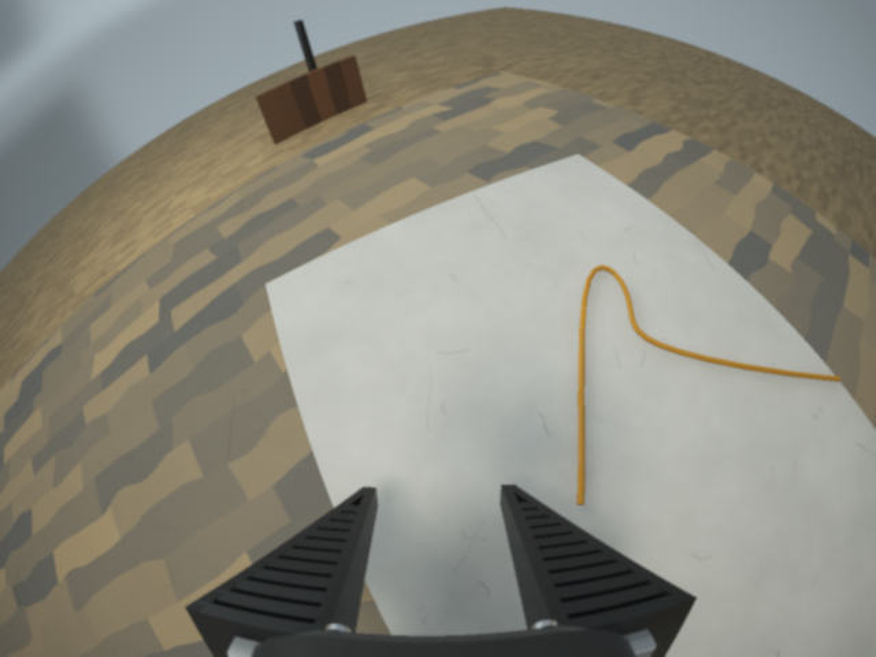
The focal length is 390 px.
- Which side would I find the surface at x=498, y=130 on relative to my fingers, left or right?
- Right.
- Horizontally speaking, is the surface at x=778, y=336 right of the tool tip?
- Yes.
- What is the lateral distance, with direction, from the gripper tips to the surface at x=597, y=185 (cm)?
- 11.7 centimetres to the right.
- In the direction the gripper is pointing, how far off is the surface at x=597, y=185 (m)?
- 0.147 metres.
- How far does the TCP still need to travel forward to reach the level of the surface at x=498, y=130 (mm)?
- 229 millimetres.
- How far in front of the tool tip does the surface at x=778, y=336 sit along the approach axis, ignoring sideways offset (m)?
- 0.038 metres.
